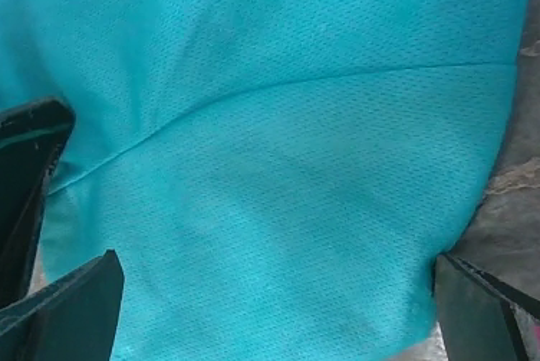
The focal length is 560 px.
how much distance between gripper fingers and the cloth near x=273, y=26
Report lengths in millimeters.
About 66 mm.
